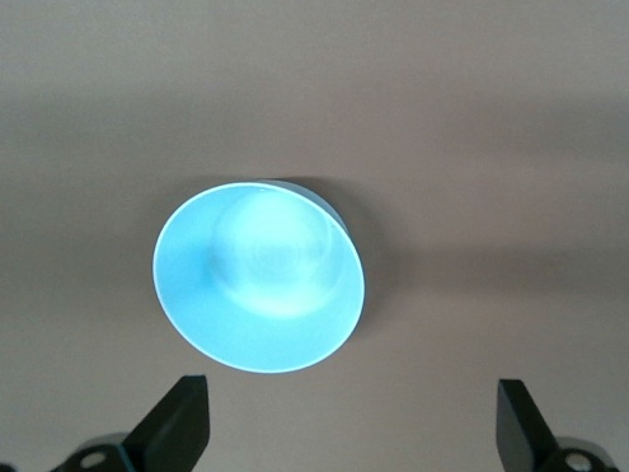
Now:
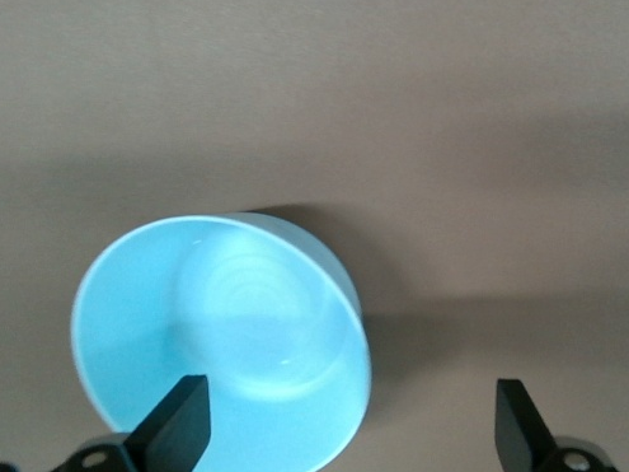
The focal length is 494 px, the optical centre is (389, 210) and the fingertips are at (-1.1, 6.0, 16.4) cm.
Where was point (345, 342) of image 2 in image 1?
[339, 278]
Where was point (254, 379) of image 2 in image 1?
[269, 301]
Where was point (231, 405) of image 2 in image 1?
[250, 319]
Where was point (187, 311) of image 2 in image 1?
[223, 250]
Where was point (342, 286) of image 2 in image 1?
[348, 238]
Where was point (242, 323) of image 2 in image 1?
[264, 260]
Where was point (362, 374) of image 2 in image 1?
[352, 302]
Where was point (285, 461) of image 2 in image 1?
[290, 357]
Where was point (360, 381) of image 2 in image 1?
[349, 307]
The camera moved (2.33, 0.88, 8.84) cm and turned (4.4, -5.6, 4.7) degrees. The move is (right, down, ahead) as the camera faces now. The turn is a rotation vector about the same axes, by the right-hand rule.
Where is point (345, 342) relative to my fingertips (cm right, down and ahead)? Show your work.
In image 1: (339, 278)
Lens distortion: small
Corrected for the turn = (339, 278) rotated by (-4.4, 5.6, -4.7) degrees = (394, 319)
Parallax in x = 394 - 345 = 49 px
Pixels from centre = 394 - 389 = 5 px
Depth = (focal length * move right - pixels from centre * move ahead) / parallax = (494 * 2.33 - 5 * 8.84) / 49 = (1151.02 - 44.2) / 49 = 1106.82 / 49 = 22.6 cm
Right of the camera = (x - centre x) * depth / focal length = (345 - 389) * 22.6 / 494 = -2.0 cm
Down from the camera = (y - centre y) * depth / focal length = (342 - 210) * 22.6 / 494 = 6.0 cm
From the fingertips = (right, down, depth) - fingertips = (-2.0, 6.0, 22.6) - (-1.1, 6.0, 16.4) = (-0.9, 0.0, 6.2) cm
Between the fingers? no
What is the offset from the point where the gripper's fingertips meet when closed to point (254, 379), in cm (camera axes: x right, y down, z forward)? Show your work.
In image 1: (269, 301)
Lens distortion: small
Corrected for the turn = (269, 301) rotated by (-4.4, 5.6, -4.7) degrees = (327, 346)
Parallax in x = 327 - 254 = 73 px
Pixels from centre = 327 - 389 = -62 px
Depth = (focal length * move right - pixels from centre * move ahead) / parallax = (494 * 2.33 - (-62) * 8.84) / 73 = (1151.02 - (-548.08)) / 73 = 1699.1 / 73 = 23.3 cm
Right of the camera = (x - centre x) * depth / focal length = (254 - 389) * 23.3 / 494 = -6.4 cm
Down from the camera = (y - centre y) * depth / focal length = (379 - 210) * 23.3 / 494 = 8.0 cm
From the fingertips = (right, down, depth) - fingertips = (-6.4, 8.0, 23.3) - (-1.1, 6.0, 16.4) = (-5.3, 2.0, 6.9) cm
Between the fingers? no
